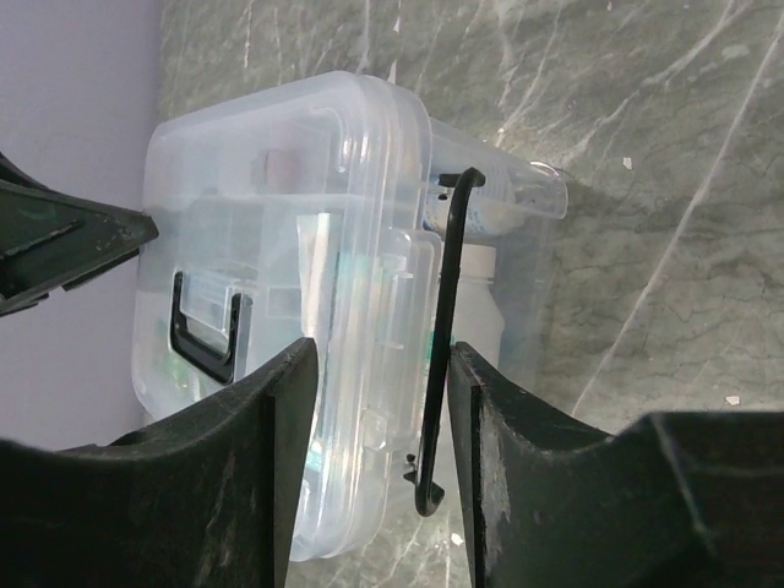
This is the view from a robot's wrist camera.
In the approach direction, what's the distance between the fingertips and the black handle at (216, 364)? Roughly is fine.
1 in more.
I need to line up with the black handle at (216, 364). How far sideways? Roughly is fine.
From here, 3 in to the left.
